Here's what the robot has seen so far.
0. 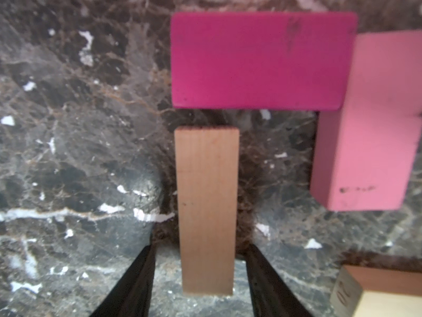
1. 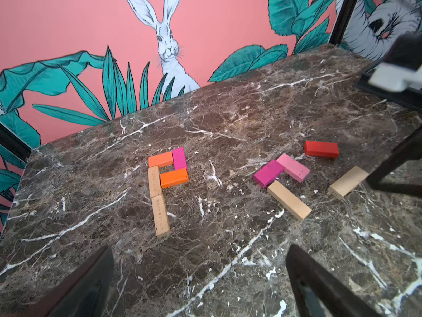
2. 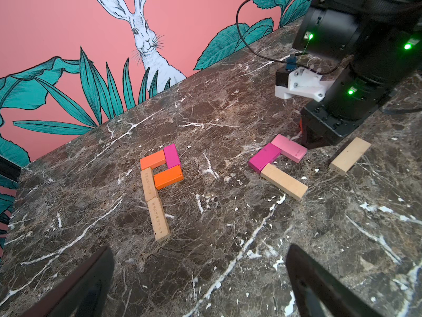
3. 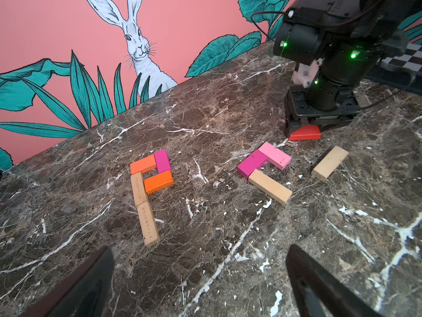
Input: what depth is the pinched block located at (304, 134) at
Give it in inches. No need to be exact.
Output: Around 16 inches.
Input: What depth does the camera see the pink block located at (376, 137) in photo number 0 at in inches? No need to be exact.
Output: Around 3 inches.
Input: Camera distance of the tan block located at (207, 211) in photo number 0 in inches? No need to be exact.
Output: Around 3 inches.
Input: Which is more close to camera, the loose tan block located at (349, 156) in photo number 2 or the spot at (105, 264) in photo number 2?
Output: The spot at (105, 264) in photo number 2.
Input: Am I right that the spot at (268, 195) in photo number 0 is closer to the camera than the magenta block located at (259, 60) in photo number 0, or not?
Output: No.
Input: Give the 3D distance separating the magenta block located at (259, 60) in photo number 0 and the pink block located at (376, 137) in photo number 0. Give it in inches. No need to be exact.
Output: Around 2 inches.
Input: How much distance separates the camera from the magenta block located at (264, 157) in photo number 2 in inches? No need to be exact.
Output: Around 14 inches.
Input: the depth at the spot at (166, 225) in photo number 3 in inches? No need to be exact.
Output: Around 13 inches.
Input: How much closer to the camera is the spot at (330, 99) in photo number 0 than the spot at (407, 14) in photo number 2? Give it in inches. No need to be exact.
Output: 4 inches.
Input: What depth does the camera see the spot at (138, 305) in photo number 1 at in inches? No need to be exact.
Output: Around 11 inches.
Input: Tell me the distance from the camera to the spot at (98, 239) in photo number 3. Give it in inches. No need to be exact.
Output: Around 13 inches.
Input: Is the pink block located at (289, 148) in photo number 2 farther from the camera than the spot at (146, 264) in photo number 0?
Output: Yes.
